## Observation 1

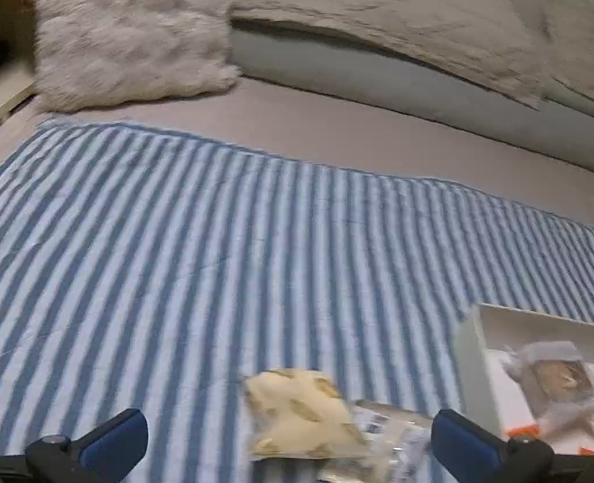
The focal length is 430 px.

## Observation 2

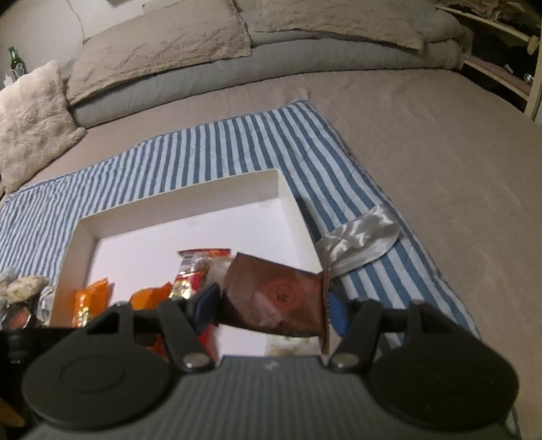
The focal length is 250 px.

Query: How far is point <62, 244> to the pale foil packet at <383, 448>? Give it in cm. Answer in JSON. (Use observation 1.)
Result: {"result_cm": 31.0}
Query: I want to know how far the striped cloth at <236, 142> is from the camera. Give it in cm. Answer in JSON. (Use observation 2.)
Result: {"result_cm": 46.6}
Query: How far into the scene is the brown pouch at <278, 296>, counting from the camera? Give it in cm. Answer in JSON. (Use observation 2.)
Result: {"result_cm": 12.1}
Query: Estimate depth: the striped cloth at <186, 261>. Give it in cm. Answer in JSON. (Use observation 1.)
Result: {"result_cm": 37.7}
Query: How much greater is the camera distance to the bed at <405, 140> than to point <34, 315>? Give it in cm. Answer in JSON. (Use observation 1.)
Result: {"result_cm": 44.6}
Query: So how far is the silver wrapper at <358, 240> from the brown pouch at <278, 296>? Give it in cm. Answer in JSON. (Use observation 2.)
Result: {"result_cm": 18.1}
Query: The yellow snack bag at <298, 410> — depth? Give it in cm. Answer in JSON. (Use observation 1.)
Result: {"result_cm": 24.1}
